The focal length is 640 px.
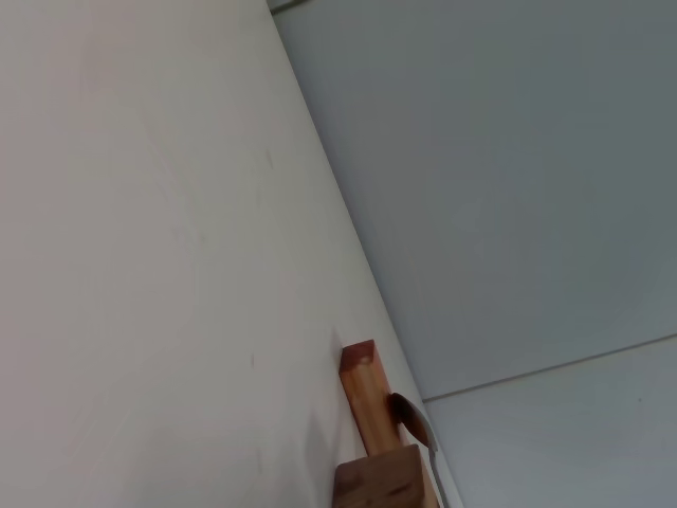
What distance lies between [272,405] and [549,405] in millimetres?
553

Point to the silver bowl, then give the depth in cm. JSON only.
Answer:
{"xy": [413, 420], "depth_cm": 27.6}

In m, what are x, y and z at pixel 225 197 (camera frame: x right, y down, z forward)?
(-0.032, -0.018, 0.198)

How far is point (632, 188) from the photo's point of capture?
1.767 ft

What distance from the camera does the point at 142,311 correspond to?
12.0 centimetres

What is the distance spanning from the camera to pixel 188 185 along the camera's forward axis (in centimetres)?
16.8

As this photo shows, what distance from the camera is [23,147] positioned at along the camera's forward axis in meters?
0.100

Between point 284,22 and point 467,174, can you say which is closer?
point 284,22

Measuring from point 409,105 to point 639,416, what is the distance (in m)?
0.418

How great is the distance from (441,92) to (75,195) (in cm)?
42.1

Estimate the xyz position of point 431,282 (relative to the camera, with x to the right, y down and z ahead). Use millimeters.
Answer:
(90, 23, 584)

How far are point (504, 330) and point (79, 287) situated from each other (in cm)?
55.3

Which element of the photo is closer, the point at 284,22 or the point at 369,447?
the point at 369,447

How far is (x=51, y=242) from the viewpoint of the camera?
0.099 meters

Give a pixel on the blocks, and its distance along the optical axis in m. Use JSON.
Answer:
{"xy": [372, 443], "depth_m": 0.276}

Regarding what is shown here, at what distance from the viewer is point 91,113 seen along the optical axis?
12.6 cm

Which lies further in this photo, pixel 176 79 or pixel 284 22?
pixel 284 22

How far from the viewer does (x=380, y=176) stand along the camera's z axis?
53.0 centimetres

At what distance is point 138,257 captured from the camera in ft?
0.413
